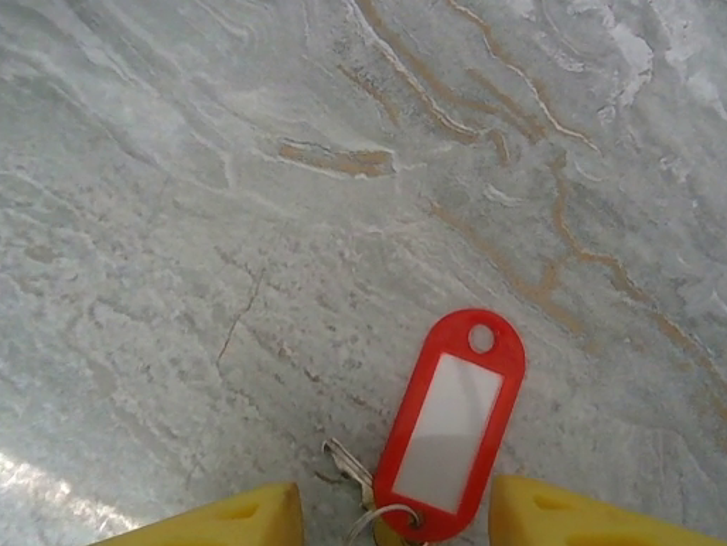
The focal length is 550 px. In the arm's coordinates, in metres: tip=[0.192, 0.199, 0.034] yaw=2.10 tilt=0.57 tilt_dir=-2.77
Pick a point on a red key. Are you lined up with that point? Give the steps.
Red key: pixel (437, 459)
Where the gripper would land: (387, 484)
Error right in the image ≈ 0.011 m
Error up in the image ≈ 0.005 m
Image right, in the arm's axes = (cos(yaw), sin(yaw)) = (cos(2.10), sin(2.10)) = (-0.505, 0.863)
Image up, in the arm's axes = (-sin(yaw), cos(yaw)) = (-0.863, -0.505)
Move = error right * image right + error up * image up = 0.011 * (-0.505, 0.863) + 0.005 * (-0.863, -0.505) = (-0.010, 0.007) m
Goal = tip + move = (0.192, 0.199) + (-0.010, 0.007) = (0.182, 0.206) m
Distance to move = sqrt((-0.010)^2 + 0.007^2) = 0.012 m
Lined up (within 0.02 m)? 0.012 < 0.02, so yes
